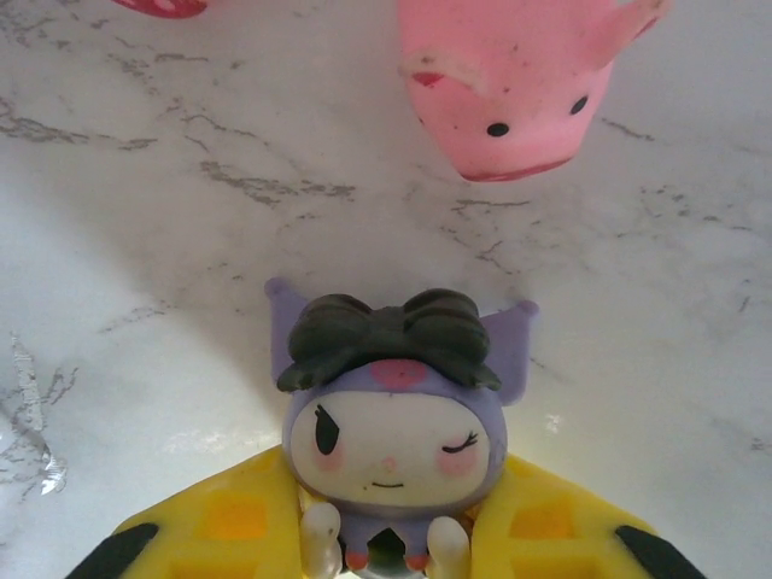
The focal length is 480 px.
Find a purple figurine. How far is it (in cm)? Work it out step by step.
Location: (395, 427)
Edges: (283, 428), (506, 442)
Size in the image = √((506 - 283)² + (442 - 428)²) = 223 px
Physical size ≈ 3.5 cm
Depth = focal length · physical size / size in the image = 480 · 3.5 / 223 = 7.5 cm
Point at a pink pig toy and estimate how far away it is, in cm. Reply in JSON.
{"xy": [508, 75], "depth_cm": 6.0}
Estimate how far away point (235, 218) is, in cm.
9.2
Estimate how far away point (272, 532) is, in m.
0.062
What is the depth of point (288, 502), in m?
0.071
